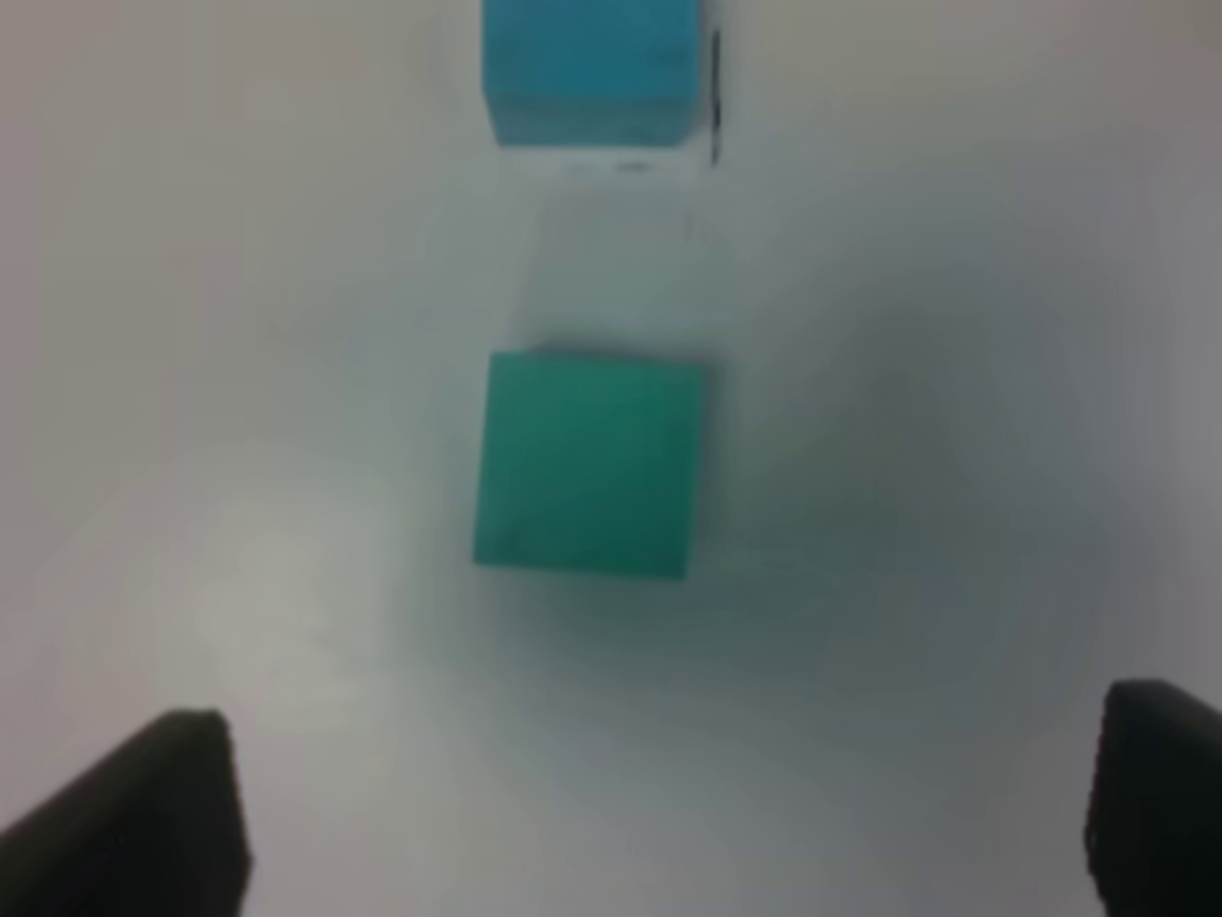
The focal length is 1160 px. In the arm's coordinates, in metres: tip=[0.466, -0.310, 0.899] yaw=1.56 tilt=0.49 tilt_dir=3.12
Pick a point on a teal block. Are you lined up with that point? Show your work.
Teal block: at (592, 440)
Where the gripper would land: (600, 652)
Gap right in the picture ~ -0.002 m
Gap up in the picture ~ 0.042 m
Picture right, in the arm's axes = (cos(yaw), sin(yaw)) = (cos(1.56), sin(1.56)) = (0.011, 1.000)
Picture up, in the arm's axes = (-sin(yaw), cos(yaw)) = (-1.000, 0.011)
Move = gap right * picture right + gap up * picture up = -0.002 * (0.011, 1.000) + 0.042 * (-1.000, 0.011) = (-0.042, -0.002) m
Target = tip + move = (0.466, -0.310) + (-0.042, -0.002) = (0.424, -0.312) m
Distance to move = sqrt((-0.042)**2 + (-0.002)**2) = 0.042 m
Lined up (within 0.02 m)? 0.042 >= 0.02, so no
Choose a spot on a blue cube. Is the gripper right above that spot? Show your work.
Blue cube: at (579, 71)
Where the gripper would land: (600, 652)
Gap right in the picture ~ -0.005 m
Gap up in the picture ~ 0.113 m
Picture right, in the arm's axes = (cos(yaw), sin(yaw)) = (cos(1.56), sin(1.56)) = (0.011, 1.000)
Picture up, in the arm's axes = (-sin(yaw), cos(yaw)) = (-1.000, 0.011)
Move = gap right * picture right + gap up * picture up = -0.005 * (0.011, 1.000) + 0.113 * (-1.000, 0.011) = (-0.113, -0.004) m
Target = tip + move = (0.466, -0.310) + (-0.113, -0.004) = (0.353, -0.314) m
Distance to move = sqrt((-0.113)**2 + (-0.004)**2) = 0.113 m
Lined up (within 0.02 m)? 0.113 >= 0.02, so no
